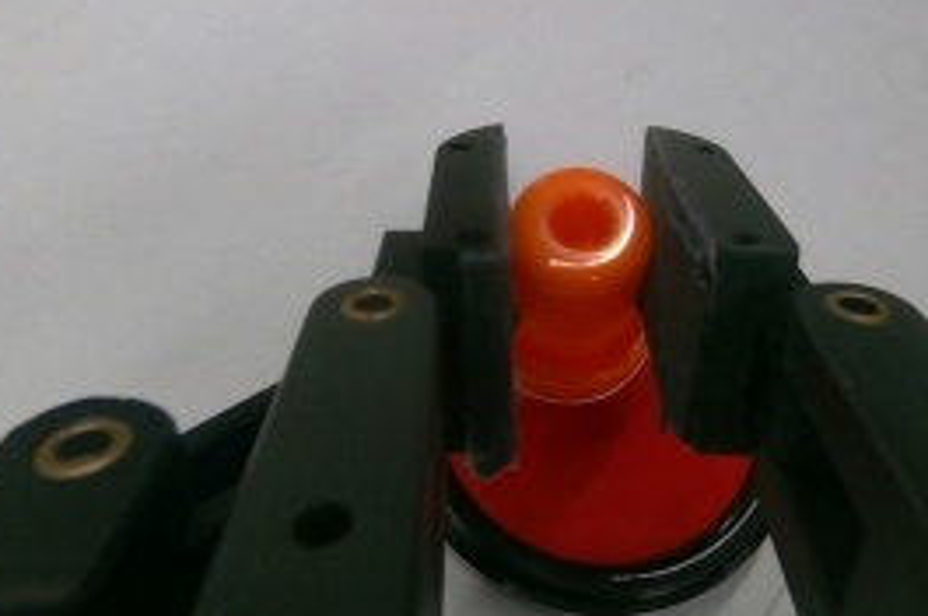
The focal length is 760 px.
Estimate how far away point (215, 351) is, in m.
0.138
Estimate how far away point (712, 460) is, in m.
0.124
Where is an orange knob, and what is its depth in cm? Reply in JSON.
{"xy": [579, 222], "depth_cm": 10.2}
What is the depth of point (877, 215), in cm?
16.7
